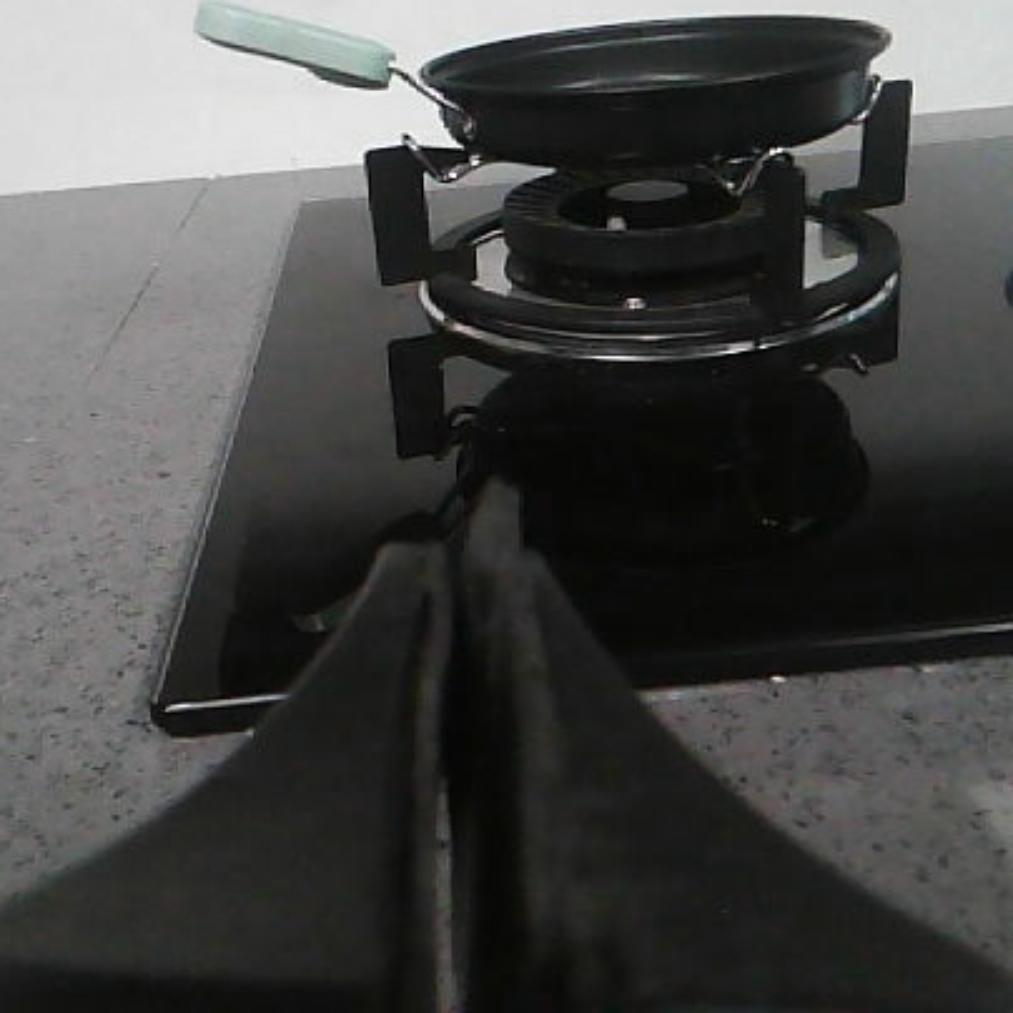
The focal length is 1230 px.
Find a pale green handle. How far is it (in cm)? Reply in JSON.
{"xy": [339, 58], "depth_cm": 39.8}
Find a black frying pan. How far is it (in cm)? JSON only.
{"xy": [680, 91], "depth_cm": 36.6}
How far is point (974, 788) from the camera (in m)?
0.219
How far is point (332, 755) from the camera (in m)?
0.078
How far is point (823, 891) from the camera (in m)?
0.065
